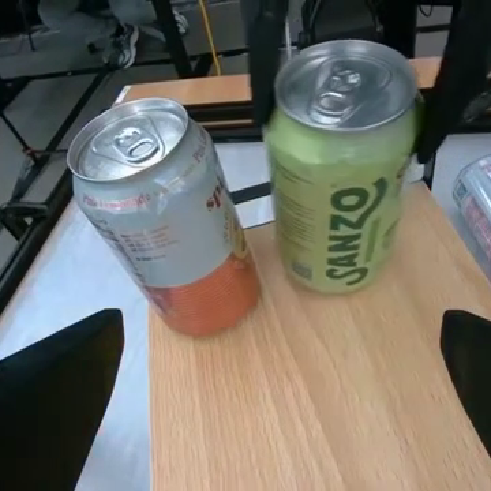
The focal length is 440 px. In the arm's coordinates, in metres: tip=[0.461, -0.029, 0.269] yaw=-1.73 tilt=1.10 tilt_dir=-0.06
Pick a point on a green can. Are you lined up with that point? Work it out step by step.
Green can: pixel (347, 164)
Spot straight below the gripper: (318, 473)
Error right in the picture ≈ 0.030 m
Error up in the picture ≈ 0.084 m
Picture right, in the arm's axes = (cos(yaw), sin(yaw)) = (cos(-1.73), sin(-1.73)) = (-0.159, -0.987)
Picture up, in the arm's axes = (-sin(yaw), cos(yaw)) = (0.987, -0.159)
Move = error right · picture right + error up · picture up = 0.030 · (-0.159, -0.987) + 0.084 · (0.987, -0.159) = (0.078, -0.043) m
New position = tip + move = (0.461, -0.029) + (0.078, -0.043) = (0.539, -0.072) m
Length of the move = √(0.078² + (-0.043)²) = 0.089 m
Lined up (within 0.02 m)? 0.089 ≥ 0.02, so no
